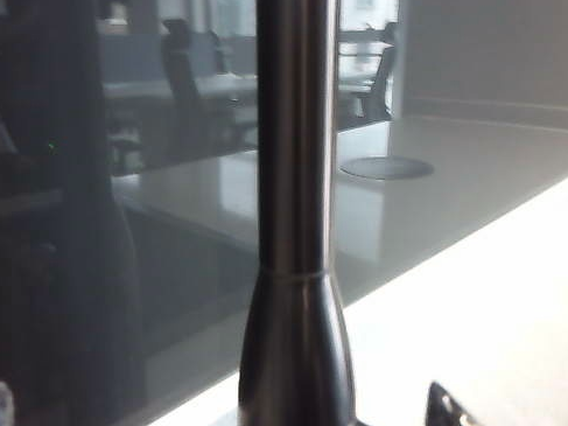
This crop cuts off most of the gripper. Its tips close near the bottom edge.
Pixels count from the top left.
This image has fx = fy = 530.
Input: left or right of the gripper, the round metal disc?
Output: right
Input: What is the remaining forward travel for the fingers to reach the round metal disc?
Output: roughly 0.249 metres
